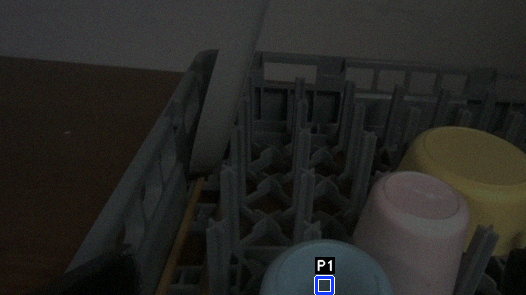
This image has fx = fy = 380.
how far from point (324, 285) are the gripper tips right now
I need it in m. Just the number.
0.074
